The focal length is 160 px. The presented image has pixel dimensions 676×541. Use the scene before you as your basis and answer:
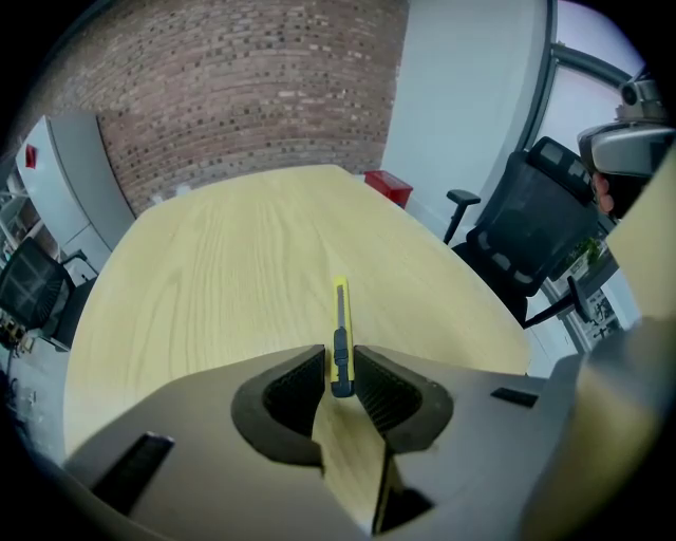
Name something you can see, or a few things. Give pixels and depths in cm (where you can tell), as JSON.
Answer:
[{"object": "table", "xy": [210, 276], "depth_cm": 14.5}, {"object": "utility knife", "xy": [339, 336]}]

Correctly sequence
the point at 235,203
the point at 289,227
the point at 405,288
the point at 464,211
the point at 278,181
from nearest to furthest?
the point at 405,288 < the point at 289,227 < the point at 235,203 < the point at 278,181 < the point at 464,211

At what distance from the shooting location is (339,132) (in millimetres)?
1197

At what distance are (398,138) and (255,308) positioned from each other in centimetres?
182.2

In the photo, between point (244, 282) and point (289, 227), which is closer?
point (244, 282)

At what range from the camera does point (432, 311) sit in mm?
144

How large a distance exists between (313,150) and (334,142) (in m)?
0.214

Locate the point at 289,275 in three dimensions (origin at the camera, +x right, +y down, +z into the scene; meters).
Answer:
(-0.051, 0.007, 0.155)

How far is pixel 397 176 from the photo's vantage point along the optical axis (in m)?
1.454

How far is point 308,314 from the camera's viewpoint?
0.428 ft

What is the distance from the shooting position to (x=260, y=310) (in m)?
0.128

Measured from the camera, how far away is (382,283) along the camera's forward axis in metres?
0.158

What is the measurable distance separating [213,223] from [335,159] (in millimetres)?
1548

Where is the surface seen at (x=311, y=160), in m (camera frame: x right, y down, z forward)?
(-0.275, -1.011, 1.308)

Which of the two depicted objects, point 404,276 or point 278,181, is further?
point 278,181

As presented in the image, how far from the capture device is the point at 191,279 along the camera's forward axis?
13.9 centimetres

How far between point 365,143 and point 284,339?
5.983 ft

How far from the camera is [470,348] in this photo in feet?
0.389
